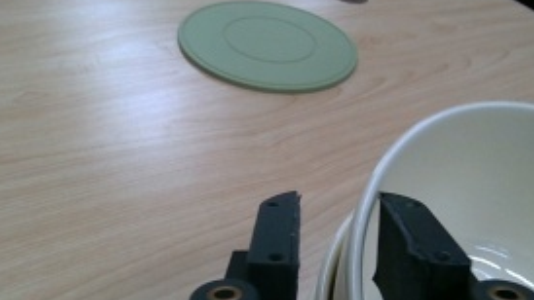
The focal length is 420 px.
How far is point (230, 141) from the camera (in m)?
0.28
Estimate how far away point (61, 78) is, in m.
0.30
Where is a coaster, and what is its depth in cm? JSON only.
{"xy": [264, 43], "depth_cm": 37.1}
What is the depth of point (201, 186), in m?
0.25
